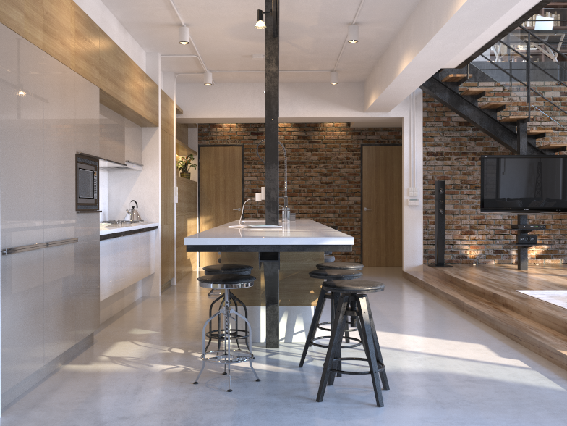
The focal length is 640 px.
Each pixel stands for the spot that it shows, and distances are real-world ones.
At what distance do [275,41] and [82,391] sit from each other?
2775mm

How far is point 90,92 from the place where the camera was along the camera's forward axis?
4.73m

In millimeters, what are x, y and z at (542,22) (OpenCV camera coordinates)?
(3819, -2811, 9534)

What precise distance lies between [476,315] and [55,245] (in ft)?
12.7

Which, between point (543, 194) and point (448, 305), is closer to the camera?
point (448, 305)

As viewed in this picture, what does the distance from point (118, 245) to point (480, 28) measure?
141 inches

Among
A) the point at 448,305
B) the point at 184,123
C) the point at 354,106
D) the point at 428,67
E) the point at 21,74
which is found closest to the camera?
the point at 21,74

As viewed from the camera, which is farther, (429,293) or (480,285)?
(429,293)

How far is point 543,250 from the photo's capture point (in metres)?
9.47

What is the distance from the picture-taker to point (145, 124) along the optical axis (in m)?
7.29

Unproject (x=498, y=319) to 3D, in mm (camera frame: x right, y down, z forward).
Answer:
(1811, 892, 5467)

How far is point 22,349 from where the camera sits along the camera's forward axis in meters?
3.48

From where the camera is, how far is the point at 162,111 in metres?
7.72

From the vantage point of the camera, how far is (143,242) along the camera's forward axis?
22.5 feet

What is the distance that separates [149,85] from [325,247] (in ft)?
14.6

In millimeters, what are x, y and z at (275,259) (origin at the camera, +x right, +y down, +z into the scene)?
(-42, 230, 3175)

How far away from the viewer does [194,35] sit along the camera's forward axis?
6.74 meters

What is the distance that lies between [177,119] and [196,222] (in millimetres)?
2099

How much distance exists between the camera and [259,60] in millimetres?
7944

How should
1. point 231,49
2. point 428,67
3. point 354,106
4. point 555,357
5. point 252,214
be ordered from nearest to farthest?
point 555,357 < point 428,67 < point 231,49 < point 354,106 < point 252,214

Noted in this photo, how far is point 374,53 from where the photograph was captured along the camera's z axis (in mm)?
7664

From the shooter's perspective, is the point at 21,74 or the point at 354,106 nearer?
the point at 21,74

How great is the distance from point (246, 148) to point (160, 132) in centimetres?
364
